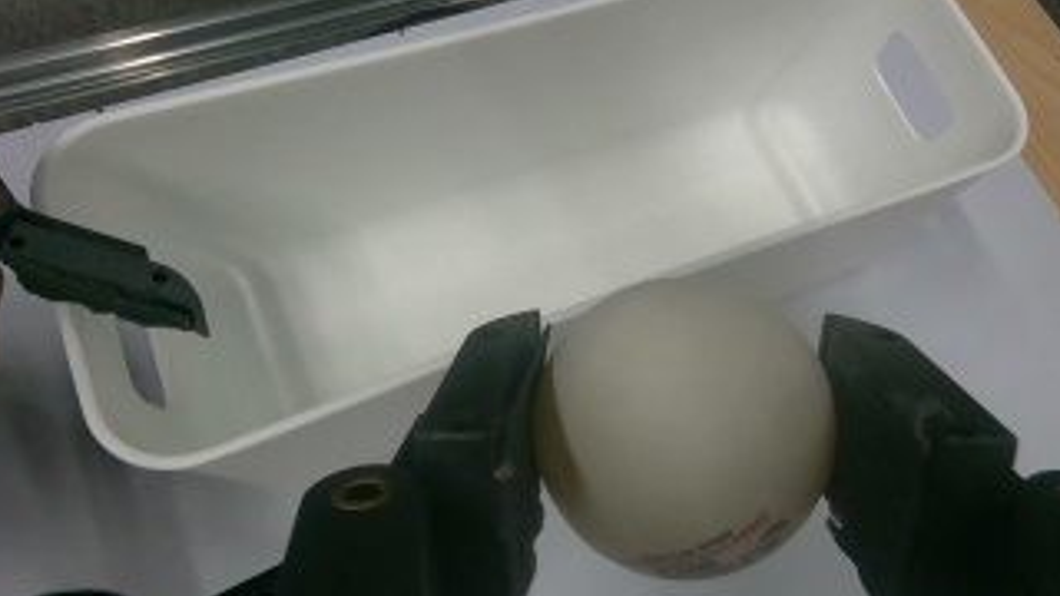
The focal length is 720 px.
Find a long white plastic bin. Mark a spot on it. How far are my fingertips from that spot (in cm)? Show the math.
Where the fingertips would meet: at (665, 375), depth ≈ 11.2 cm
Long white plastic bin: at (720, 124), depth ≈ 32.1 cm
Ahead = object depth - fingertip depth = 32.1 - 11.2 = 20.9 cm
Right of the fingertips ≈ 4.1 cm
Down from the fingertips ≈ -10.0 cm
Straight-line distance = √(ahead² + right² + down²) = √(20.9² + 4.1² + (-10.0)²) = 23.5 cm
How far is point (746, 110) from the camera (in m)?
0.323
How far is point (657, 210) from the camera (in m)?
0.306
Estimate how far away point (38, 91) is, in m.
1.026
